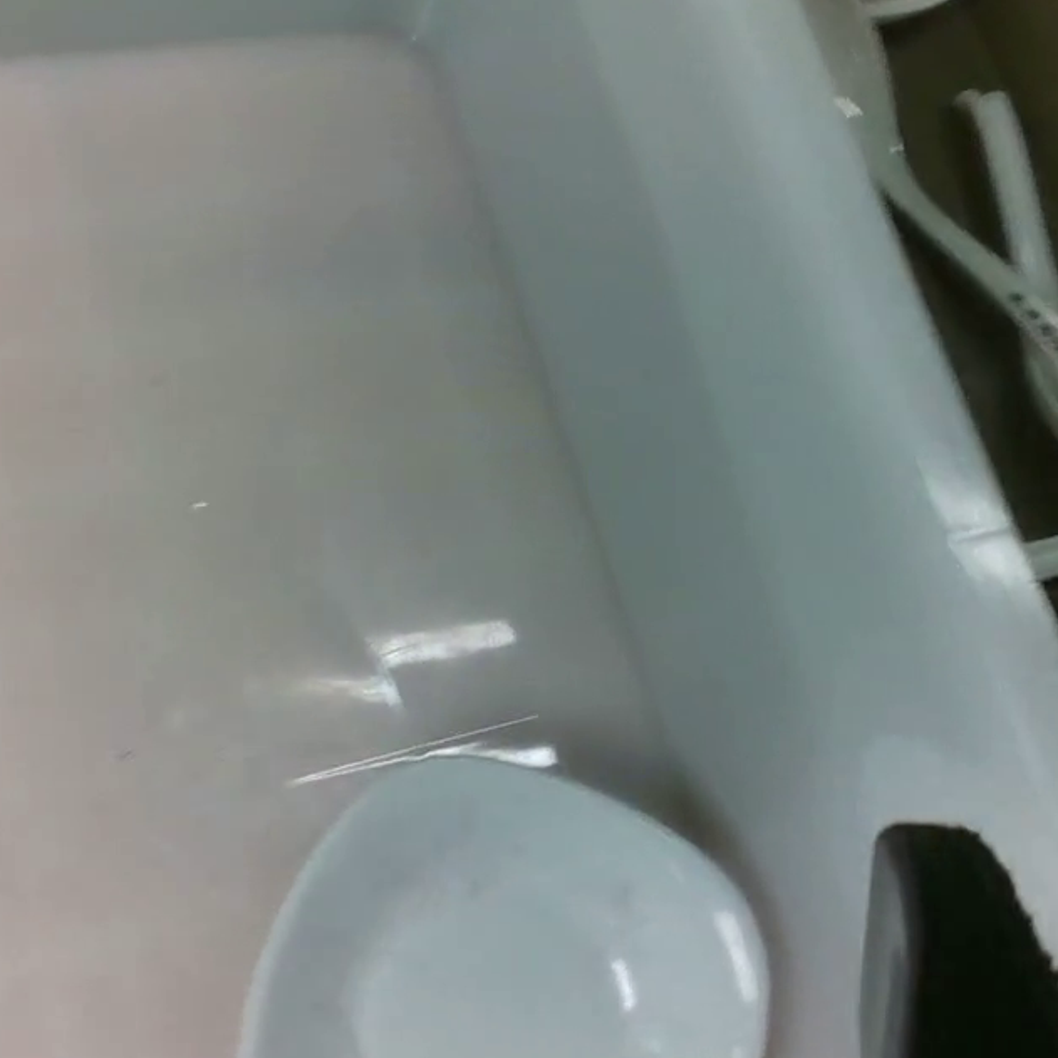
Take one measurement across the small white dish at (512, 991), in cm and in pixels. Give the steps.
Real size ≈ 12.3 cm
Edge pixels: (265, 949), (762, 949)
Size in the image = 762 − 265 = 497 px
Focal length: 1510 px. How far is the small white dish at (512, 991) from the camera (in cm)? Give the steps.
Depth = focal length × real size / size in the image = 1510 × 12.3 / 497 = 37.4 cm
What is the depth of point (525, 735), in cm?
42.0
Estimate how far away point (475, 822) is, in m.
0.390
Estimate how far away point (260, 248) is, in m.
0.437
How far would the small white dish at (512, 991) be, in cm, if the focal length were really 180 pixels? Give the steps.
Depth = focal length × real size / size in the image = 180 × 12.3 / 497 = 4.5 cm
